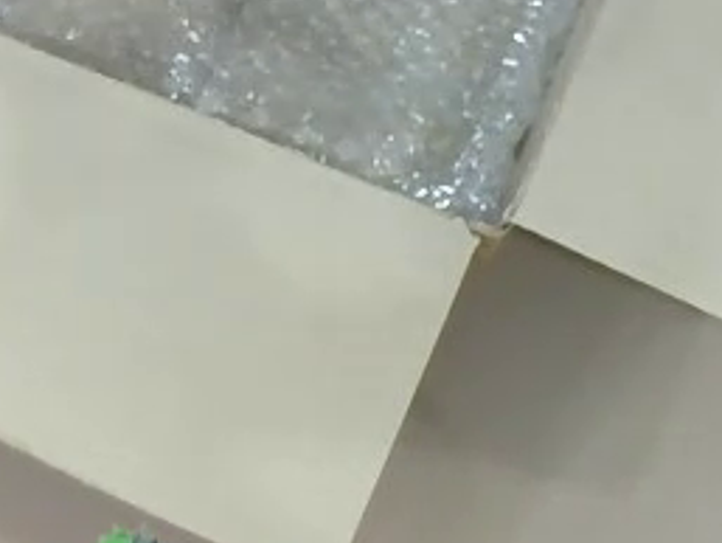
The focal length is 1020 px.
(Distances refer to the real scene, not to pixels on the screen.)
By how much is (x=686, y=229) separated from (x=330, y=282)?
0.11 meters

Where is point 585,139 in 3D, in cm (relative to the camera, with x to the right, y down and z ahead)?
(6.3, -3.7, 28.0)

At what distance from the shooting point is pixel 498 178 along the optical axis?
1.195 ft

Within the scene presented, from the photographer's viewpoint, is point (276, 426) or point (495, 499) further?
point (495, 499)

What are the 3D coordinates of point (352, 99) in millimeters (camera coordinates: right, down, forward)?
(-4, -65, 383)

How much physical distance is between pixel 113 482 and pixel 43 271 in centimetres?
7.2

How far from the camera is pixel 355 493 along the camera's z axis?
0.31 metres

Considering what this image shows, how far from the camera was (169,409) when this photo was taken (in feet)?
1.03

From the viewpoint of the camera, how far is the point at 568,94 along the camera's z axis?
0.28m

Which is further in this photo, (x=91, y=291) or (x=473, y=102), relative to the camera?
(x=473, y=102)

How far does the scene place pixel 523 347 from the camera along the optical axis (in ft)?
1.26

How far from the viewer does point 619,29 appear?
28.0 centimetres

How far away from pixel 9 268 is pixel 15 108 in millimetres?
51

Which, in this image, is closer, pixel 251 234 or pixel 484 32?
pixel 251 234

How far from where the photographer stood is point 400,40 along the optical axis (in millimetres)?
384

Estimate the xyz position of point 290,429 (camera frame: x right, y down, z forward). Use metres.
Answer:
(-0.022, 0.048, 0.309)

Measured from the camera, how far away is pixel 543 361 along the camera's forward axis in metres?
0.38

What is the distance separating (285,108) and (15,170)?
11.3cm

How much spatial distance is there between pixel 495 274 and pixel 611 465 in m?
0.09

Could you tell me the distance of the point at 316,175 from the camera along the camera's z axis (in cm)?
29.5

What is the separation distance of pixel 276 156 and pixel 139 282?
59 mm
